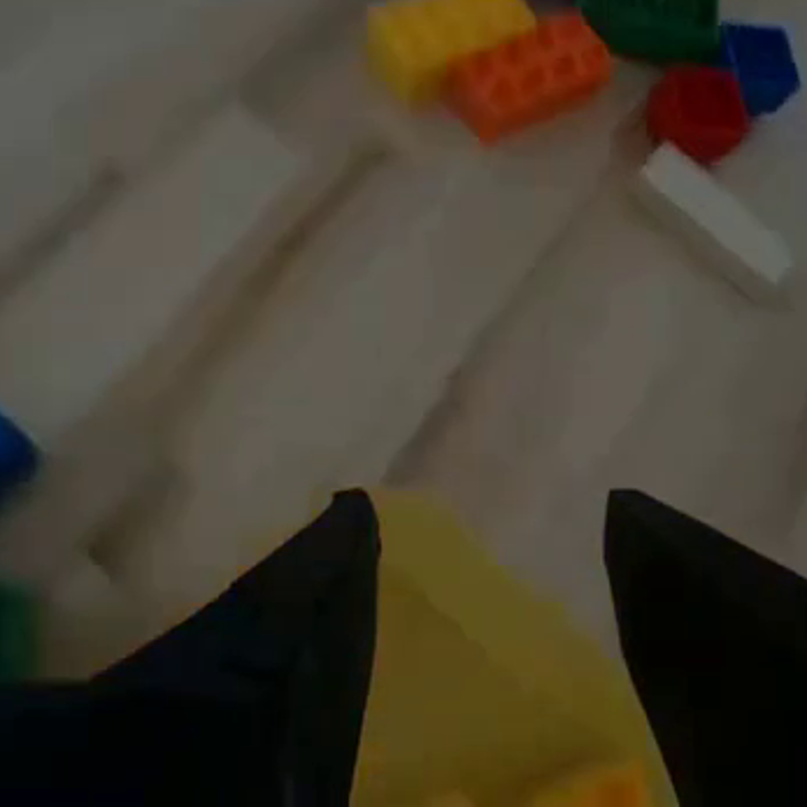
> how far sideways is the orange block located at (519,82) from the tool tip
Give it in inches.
The off-center distance of the orange block located at (519,82) from the gripper centerline is 1.0 in to the right.
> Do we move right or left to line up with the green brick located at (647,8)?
To center on the green brick located at (647,8), the arm must translate right.
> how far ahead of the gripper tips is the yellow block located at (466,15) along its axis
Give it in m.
For the fingertips to be even with the yellow block located at (466,15), the arm must advance 0.242 m.
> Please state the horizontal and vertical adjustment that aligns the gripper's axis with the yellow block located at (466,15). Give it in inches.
Aligning the claw with the yellow block located at (466,15) in the gripper's own frame takes 0.2 in to the right and 3.8 in up.
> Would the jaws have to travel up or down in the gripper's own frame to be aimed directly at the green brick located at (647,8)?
To aim directly at the green brick located at (647,8), the end effector must shift, in its own frame, up.
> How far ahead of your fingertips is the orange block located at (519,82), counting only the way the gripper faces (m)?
Ignoring sideways offset, the orange block located at (519,82) is ahead of the fingertips along the tool axis by 0.227 m.
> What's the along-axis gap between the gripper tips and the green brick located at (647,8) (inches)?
The approach-axis offset between the TCP and the green brick located at (647,8) is 10.4 in.
